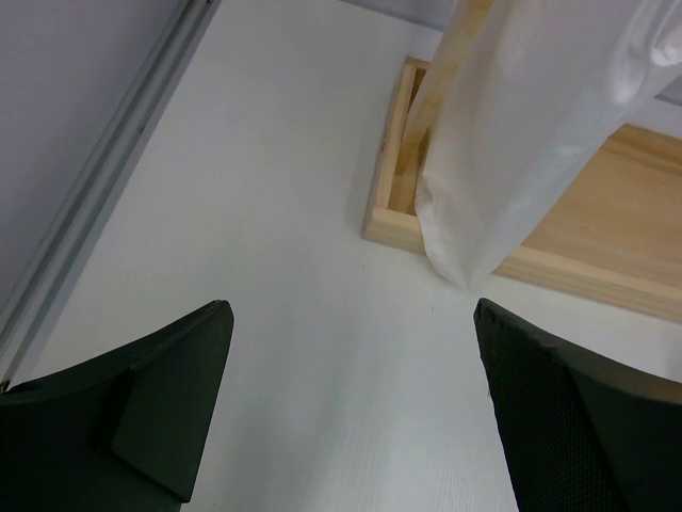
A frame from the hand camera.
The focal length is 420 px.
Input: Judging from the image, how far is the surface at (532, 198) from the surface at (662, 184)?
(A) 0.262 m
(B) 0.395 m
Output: B
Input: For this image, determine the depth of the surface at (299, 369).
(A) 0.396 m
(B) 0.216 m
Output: A
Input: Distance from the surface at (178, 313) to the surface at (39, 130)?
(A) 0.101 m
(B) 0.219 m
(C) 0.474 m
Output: B
